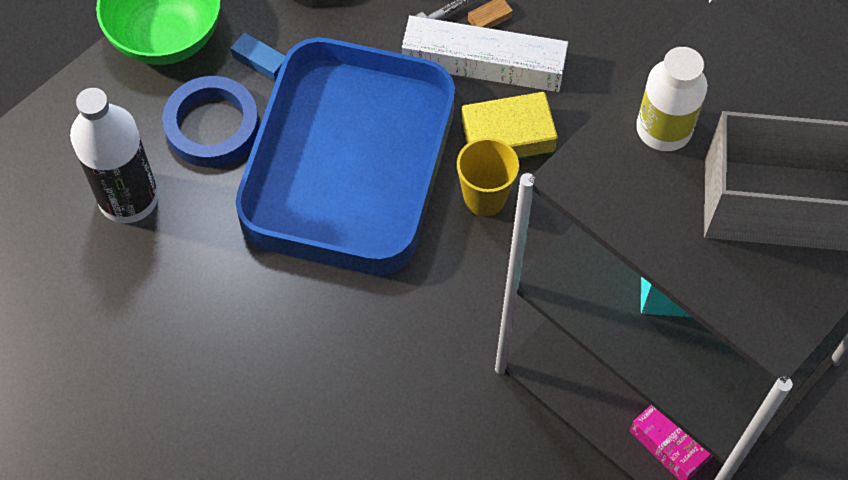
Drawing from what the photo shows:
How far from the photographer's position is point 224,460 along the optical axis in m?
1.480

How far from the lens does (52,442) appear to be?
1487mm

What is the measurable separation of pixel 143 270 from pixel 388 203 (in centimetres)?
27.9

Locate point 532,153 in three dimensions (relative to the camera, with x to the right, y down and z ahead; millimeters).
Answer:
(122, -98, 1628)

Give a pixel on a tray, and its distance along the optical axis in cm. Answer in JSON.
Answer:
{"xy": [346, 156], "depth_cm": 163.5}

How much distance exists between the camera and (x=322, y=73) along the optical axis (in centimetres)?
168.4

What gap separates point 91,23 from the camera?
2718 mm

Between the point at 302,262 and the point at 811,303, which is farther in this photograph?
the point at 302,262

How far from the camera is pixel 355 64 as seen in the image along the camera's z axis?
1685 mm

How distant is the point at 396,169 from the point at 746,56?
0.524 metres

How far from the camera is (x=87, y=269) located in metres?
1.575

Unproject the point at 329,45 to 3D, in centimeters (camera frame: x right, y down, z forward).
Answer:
(-10.9, -22.4, 166.3)

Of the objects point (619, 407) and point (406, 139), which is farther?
point (406, 139)

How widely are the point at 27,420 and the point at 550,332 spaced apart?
1.818 feet

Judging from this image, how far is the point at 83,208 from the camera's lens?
1608 mm

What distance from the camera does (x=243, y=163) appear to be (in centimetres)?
163.4

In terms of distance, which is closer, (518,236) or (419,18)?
(518,236)
